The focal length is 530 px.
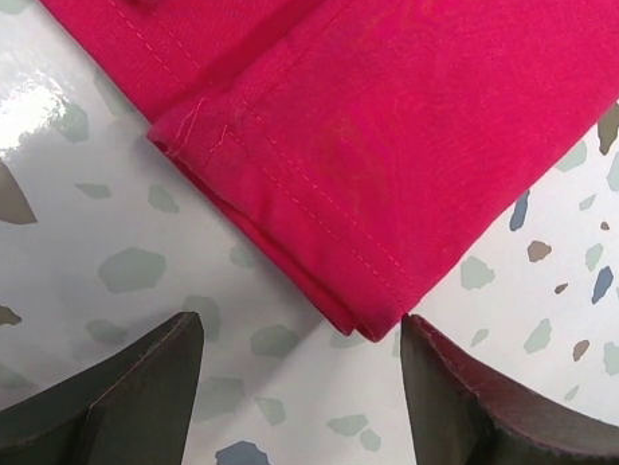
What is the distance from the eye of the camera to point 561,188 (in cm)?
18.7

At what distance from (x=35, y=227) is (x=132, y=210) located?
0.024 meters

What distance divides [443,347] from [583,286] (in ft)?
0.400

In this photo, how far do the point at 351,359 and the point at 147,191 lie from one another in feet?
0.288

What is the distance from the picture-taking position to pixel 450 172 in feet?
0.536

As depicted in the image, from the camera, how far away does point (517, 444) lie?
0.062 meters

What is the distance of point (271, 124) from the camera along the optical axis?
14.1 cm

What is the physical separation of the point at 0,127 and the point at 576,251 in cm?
19.4

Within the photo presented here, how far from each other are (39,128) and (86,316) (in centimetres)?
5.2

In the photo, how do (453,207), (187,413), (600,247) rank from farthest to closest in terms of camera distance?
(600,247)
(453,207)
(187,413)

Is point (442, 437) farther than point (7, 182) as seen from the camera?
No

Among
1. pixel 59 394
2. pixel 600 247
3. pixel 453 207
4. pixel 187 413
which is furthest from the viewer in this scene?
pixel 600 247

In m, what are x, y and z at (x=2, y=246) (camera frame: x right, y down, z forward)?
(-0.079, 0.004, 0.137)

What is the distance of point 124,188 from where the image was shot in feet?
0.465

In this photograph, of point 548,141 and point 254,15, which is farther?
point 548,141

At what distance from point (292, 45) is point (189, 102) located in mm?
31

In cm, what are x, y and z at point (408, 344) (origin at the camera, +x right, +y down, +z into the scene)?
(2.6, 2.9, 13.4)

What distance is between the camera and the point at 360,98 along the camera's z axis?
5.82 inches

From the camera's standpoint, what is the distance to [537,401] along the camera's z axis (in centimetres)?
8.5

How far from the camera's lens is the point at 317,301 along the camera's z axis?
15.6cm

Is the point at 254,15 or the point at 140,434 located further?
the point at 254,15

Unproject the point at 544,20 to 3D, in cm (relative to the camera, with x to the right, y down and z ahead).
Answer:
(7.4, -6.7, 16.2)

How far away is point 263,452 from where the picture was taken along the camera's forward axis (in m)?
0.180
